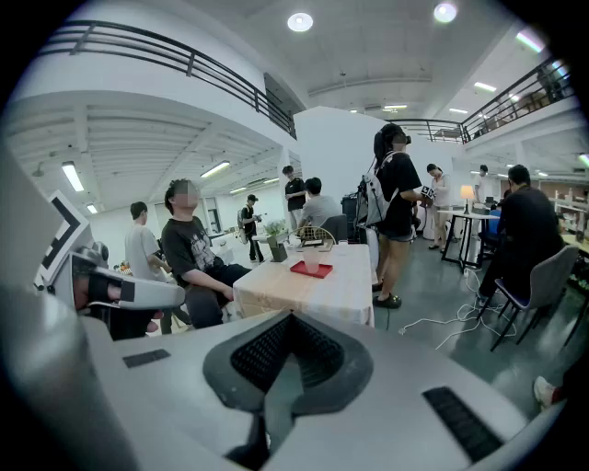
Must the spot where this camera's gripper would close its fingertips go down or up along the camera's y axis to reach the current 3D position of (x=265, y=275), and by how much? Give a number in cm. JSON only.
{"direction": "down", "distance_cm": 13.8}

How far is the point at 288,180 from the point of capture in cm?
297.6

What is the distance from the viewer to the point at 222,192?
494.0cm

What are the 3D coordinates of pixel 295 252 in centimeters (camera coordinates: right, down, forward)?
(0.4, 10.0, 96.7)

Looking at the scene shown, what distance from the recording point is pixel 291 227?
2.989m

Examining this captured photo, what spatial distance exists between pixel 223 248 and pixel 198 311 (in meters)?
1.673

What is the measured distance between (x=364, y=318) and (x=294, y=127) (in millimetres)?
4581

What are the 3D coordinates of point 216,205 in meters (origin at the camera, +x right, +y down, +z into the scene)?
(-3.009, -1.252, 4.838)

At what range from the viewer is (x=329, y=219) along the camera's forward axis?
1430 millimetres

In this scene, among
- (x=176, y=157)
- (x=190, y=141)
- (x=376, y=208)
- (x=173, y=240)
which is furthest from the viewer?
(x=176, y=157)

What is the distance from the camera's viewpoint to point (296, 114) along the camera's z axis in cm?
324.5

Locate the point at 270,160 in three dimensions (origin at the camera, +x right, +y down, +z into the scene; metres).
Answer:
(-0.734, -2.265, 3.703)

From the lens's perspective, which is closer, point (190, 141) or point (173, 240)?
point (173, 240)

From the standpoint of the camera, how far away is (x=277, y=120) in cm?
286.2

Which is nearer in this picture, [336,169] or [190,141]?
[190,141]

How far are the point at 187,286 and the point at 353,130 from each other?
14.200 ft

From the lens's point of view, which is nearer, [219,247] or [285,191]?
[219,247]

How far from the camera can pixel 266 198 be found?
5.366 metres

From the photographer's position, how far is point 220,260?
0.994 m

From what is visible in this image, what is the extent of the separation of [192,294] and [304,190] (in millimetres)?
2539

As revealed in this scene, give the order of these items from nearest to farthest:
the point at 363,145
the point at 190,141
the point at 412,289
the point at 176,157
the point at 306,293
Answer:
the point at 306,293 → the point at 412,289 → the point at 190,141 → the point at 176,157 → the point at 363,145

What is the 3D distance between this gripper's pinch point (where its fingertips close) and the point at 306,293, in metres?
0.420

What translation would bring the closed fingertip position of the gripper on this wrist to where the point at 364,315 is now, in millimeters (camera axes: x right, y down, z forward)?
(217, 182, 256)

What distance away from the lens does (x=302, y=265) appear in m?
0.737

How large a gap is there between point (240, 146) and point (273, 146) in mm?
765

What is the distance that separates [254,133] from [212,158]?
1423mm

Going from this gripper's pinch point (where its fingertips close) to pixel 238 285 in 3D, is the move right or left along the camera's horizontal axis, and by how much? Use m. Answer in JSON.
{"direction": "left", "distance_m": 0.263}
